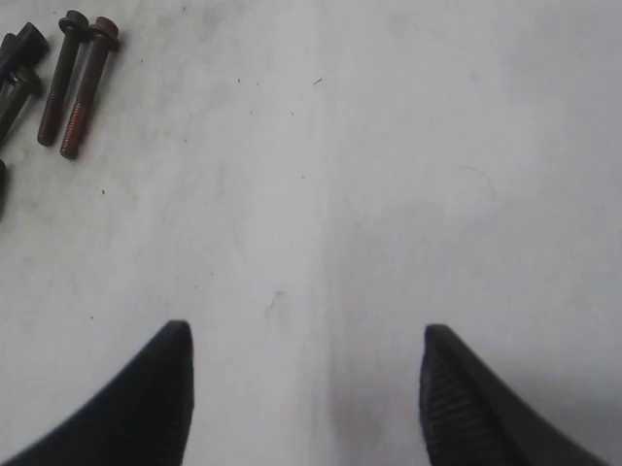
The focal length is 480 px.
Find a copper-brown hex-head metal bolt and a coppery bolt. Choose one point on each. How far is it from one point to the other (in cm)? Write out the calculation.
Copper-brown hex-head metal bolt: at (104, 31), depth ≈ 27.0 cm
Coppery bolt: at (74, 24), depth ≈ 25.6 cm
Gap in the image plane ≈ 1.0 cm
Depth gap = 27.0 − 25.6 = 1.4 cm
Total distance = √(gap in the image plane² + depth gap²) = √(1.0² + 1.4²) = 1.7 cm
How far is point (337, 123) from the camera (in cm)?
20.1
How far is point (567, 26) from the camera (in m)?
0.18
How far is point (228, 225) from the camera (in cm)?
20.2
